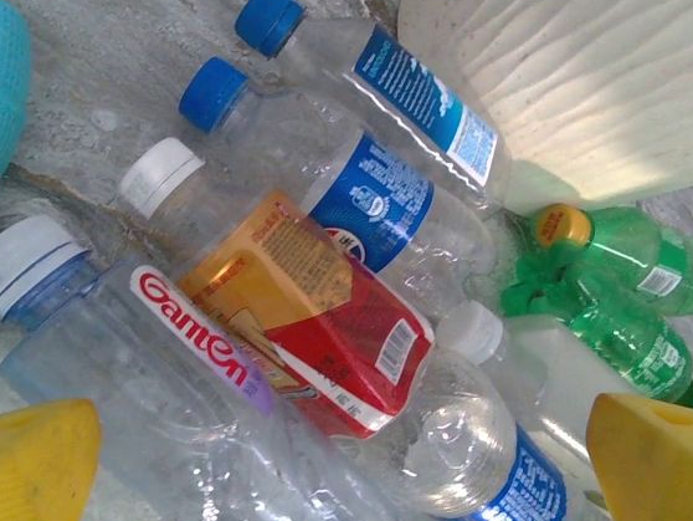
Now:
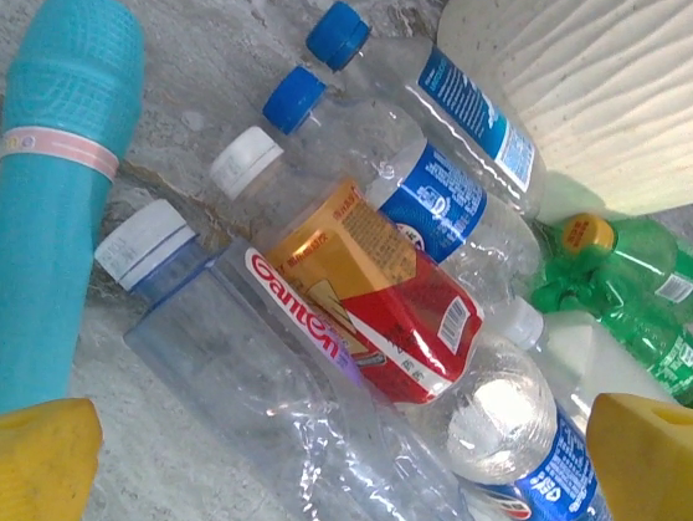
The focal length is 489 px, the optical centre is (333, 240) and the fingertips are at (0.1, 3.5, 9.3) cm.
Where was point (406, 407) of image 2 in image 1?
[342, 440]
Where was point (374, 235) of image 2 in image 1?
[301, 257]
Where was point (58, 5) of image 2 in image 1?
out of view
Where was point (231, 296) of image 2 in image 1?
[112, 322]
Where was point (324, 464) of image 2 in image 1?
[226, 505]
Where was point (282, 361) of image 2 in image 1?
[174, 392]
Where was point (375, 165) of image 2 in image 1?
[302, 166]
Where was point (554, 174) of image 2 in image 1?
[522, 163]
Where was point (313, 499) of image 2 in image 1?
out of view
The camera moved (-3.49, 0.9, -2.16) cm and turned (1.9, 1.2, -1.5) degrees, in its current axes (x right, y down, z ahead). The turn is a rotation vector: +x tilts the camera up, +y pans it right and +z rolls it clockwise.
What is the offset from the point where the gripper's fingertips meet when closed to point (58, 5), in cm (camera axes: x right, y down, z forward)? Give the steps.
Same point in image 1: out of view, so can't triangulate
Estimated depth ≈ 17.2 cm
Right of the camera ≈ -9.8 cm
Down from the camera ≈ -8.4 cm
From the fingertips = (right, down, depth) - fingertips = (-9.8, -8.4, 17.2) - (0.1, 3.5, 9.3) = (-9.9, -11.9, 7.9) cm
Is that point where the fingertips would close? no
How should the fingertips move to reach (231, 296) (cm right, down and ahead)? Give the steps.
Same point in image 1: (112, 322)
Lens distortion: small
Without the rotation = (112, 322) rotated by (-1.9, -1.2, 1.5) degrees = (96, 334)
Parallax in x = 96 - 231 = -135 px
Pixels from centre = 96 - 333 = -237 px
Depth = (focal length · move right - pixels from centre · move ahead) / parallax = (489 · (-3.49) - (-237) · (-2.16)) / (-135) = (-1706.61 - 511.92) / (-135) = -2218.53 / (-135) = 16.4 cm
Right of the camera = (x - centre x) · depth / focal length = (231 - 333) · 16.4 / 489 = -3.4 cm
Down from the camera = (y - centre y) · depth / focal length = (296 - 240) · 16.4 / 489 = 1.9 cm
From the fingertips = (right, down, depth) - fingertips = (-3.4, 1.9, 16.4) - (0.1, 3.5, 9.3) = (-3.5, -1.6, 7.1) cm
Is that point where the fingertips would close? no
